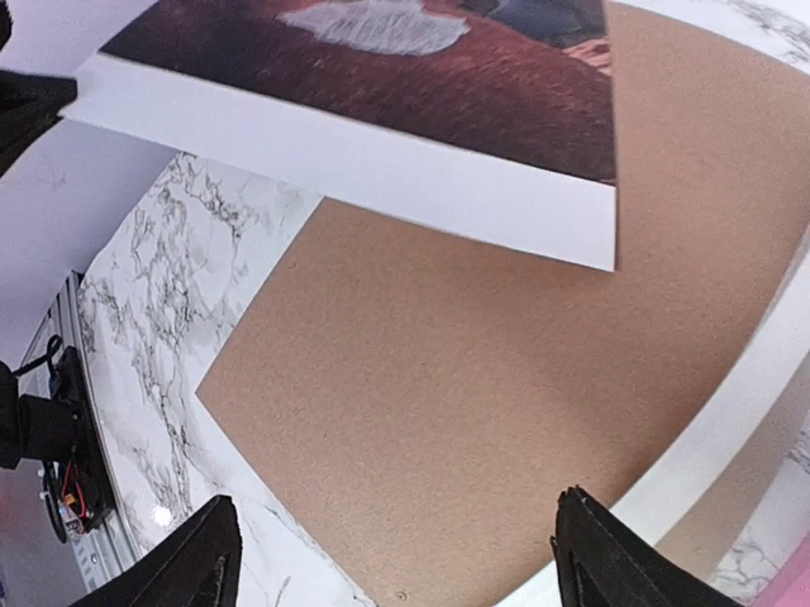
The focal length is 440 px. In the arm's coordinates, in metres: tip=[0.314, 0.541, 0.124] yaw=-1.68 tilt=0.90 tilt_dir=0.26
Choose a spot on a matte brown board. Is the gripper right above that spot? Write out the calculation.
Matte brown board: at (418, 382)
Where the gripper would land: (494, 486)
Gap right in the picture ≈ -0.037 m
Gap up in the picture ≈ 0.055 m
Picture right, in the arm's axes = (cos(yaw), sin(yaw)) = (cos(-1.68), sin(-1.68)) = (-0.109, -0.994)
Picture up, in the arm's axes = (-sin(yaw), cos(yaw)) = (0.994, -0.109)
Move = gap right * picture right + gap up * picture up = -0.037 * (-0.109, -0.994) + 0.055 * (0.994, -0.109) = (0.059, 0.031) m
Goal = tip + move = (0.314, 0.541) + (0.059, 0.031) = (0.373, 0.572) m
Length of the move = sqrt(0.059^2 + 0.031^2) = 0.067 m
Lined up (within 0.02 m)? 0.067 >= 0.02, so no
